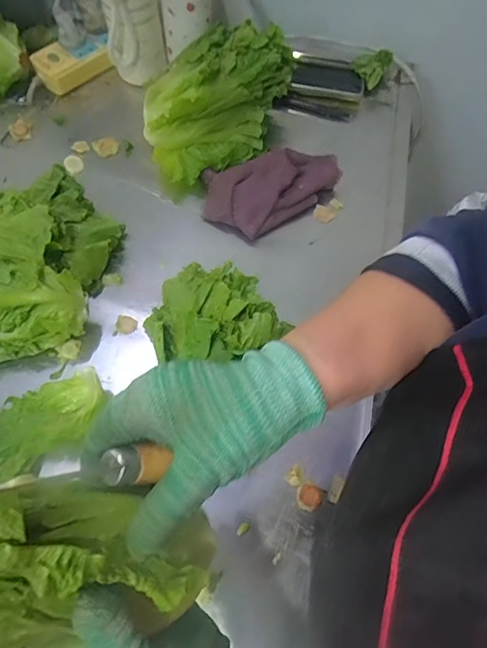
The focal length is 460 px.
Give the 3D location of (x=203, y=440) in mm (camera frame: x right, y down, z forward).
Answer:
(-19, 55, 219)

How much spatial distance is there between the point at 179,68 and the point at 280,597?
0.635 metres

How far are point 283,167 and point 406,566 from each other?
491 millimetres

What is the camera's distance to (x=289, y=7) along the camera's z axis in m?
1.125

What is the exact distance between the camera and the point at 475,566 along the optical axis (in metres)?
0.197

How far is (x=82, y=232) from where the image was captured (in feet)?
1.706

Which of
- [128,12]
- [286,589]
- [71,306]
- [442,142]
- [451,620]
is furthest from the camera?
[442,142]

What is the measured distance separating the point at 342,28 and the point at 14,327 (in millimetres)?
1052

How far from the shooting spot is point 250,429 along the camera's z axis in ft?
0.735

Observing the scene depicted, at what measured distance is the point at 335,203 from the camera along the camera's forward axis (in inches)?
23.77

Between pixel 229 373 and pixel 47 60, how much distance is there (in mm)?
639

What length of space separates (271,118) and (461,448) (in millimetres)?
636

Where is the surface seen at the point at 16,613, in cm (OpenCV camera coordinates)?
(-9.2, 11.7, 18.8)

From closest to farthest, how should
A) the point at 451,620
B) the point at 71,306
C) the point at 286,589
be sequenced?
1. the point at 451,620
2. the point at 286,589
3. the point at 71,306

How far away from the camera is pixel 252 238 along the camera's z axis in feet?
1.881

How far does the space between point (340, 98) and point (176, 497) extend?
661 mm

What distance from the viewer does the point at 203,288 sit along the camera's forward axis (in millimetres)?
482

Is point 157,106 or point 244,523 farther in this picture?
point 157,106

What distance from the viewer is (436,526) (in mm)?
215

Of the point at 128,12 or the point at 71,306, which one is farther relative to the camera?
the point at 128,12

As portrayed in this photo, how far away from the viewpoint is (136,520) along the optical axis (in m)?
0.215

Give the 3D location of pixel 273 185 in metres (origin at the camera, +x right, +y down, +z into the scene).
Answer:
(0.036, -0.171, 0.570)

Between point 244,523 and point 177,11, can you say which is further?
point 177,11
